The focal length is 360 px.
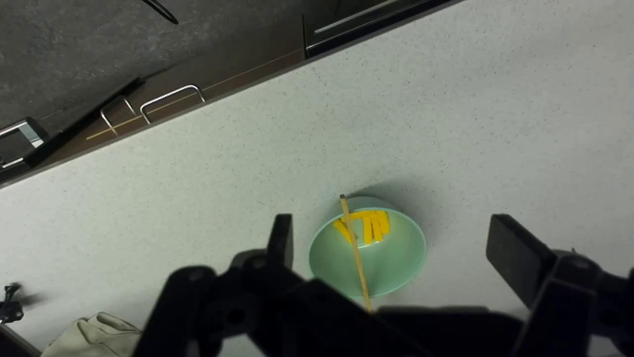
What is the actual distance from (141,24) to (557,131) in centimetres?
121.3

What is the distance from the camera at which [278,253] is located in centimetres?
12.4

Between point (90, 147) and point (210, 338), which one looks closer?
point (210, 338)

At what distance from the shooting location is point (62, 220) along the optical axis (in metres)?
0.549

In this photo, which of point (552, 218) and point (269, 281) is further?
point (552, 218)

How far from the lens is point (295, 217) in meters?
0.572

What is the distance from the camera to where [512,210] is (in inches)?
22.74

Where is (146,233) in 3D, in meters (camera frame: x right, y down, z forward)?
(-0.270, 0.086, 0.571)

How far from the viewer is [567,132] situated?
50.9cm

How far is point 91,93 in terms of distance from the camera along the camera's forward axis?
128.8 centimetres

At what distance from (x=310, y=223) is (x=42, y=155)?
20.28 inches

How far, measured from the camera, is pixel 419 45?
444 millimetres

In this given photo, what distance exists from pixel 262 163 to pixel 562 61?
41.2 cm

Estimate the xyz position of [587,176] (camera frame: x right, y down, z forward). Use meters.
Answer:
(0.408, -0.003, 0.551)

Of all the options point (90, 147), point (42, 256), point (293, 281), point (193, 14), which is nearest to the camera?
point (293, 281)

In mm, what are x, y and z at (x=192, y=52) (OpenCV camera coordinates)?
(-426, -427, 1230)

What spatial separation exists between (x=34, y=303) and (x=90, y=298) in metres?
0.097

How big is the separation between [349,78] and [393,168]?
0.150 meters

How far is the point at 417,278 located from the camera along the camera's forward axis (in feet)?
2.126

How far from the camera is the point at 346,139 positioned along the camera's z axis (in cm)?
50.4

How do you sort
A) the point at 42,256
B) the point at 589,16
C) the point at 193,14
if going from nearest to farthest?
the point at 589,16
the point at 42,256
the point at 193,14

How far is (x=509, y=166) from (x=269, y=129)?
0.354m

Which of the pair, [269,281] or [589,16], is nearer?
[269,281]
